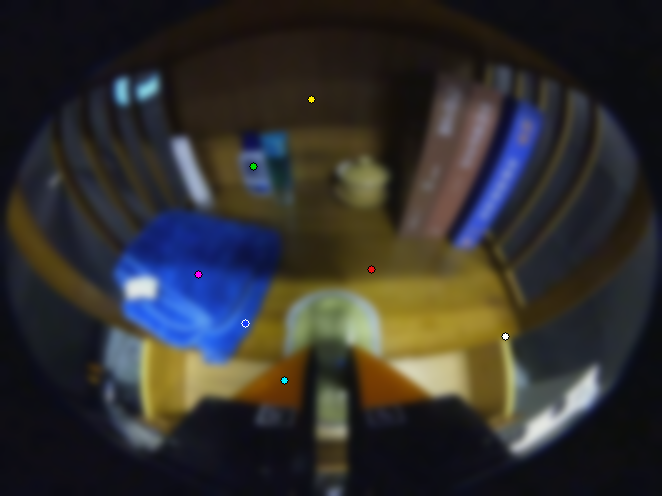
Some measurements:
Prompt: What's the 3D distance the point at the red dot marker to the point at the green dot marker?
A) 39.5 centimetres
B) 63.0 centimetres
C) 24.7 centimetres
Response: C

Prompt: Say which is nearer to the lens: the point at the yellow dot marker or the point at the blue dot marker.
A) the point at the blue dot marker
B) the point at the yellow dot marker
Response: A

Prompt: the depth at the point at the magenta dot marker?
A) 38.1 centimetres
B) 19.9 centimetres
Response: B

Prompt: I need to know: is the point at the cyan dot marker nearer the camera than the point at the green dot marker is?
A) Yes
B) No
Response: A

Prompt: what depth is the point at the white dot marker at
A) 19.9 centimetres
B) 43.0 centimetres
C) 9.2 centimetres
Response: A

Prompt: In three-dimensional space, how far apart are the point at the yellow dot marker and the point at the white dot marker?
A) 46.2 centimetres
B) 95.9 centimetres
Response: A

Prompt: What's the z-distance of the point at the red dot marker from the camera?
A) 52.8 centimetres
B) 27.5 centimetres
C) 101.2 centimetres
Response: B

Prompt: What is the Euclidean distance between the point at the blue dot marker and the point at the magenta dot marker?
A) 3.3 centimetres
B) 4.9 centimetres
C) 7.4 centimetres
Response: C

